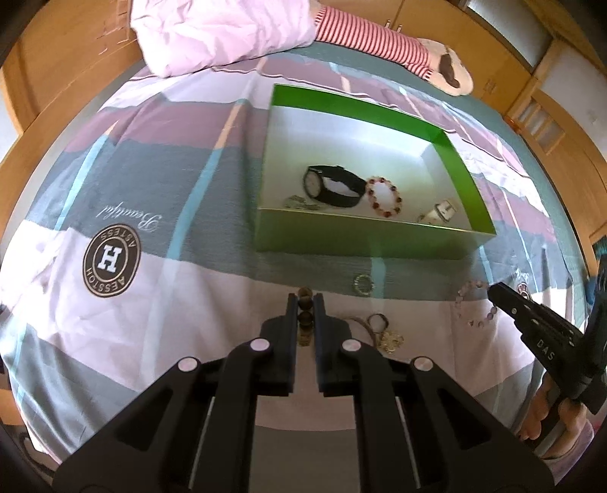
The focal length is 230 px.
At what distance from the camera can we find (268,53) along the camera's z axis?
0.457 meters

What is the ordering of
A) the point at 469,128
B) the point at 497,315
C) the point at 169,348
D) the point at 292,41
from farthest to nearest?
the point at 469,128, the point at 292,41, the point at 497,315, the point at 169,348

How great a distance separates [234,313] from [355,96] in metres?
0.466

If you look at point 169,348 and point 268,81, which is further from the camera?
point 268,81

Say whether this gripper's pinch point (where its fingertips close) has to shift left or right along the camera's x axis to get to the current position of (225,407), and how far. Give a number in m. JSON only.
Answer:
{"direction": "left", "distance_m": 0.021}

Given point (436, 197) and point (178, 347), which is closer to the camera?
point (178, 347)

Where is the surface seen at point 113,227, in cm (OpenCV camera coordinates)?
(-20.4, -1.4, 18.9)

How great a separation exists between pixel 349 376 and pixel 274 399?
4.91 inches

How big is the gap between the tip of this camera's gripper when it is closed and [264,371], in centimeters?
6.3

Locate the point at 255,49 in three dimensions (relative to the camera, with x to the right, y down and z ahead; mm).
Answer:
(-112, -454, 405)

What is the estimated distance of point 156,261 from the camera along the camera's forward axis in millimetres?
188

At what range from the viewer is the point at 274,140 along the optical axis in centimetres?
29.0

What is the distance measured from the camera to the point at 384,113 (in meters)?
0.283

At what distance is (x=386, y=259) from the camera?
239mm

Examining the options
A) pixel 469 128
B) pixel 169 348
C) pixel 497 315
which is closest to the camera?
pixel 169 348

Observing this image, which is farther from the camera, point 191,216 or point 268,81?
point 268,81

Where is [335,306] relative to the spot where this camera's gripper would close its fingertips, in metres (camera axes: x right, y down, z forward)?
(0.029, 0.025, 0.075)

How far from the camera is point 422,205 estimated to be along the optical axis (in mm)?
295

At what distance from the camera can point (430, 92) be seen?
61.1 cm

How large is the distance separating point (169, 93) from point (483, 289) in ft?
1.944

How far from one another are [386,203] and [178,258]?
24.3 centimetres

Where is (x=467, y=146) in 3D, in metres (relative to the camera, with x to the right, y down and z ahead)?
(0.417, -0.240, 0.451)

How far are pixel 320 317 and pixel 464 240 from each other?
20.1 centimetres

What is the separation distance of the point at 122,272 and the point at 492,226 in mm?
407

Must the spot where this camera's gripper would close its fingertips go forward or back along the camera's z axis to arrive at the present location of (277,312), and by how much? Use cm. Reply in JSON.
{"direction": "forward", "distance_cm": 6.2}

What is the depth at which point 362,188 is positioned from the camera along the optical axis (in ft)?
0.868

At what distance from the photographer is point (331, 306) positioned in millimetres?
205
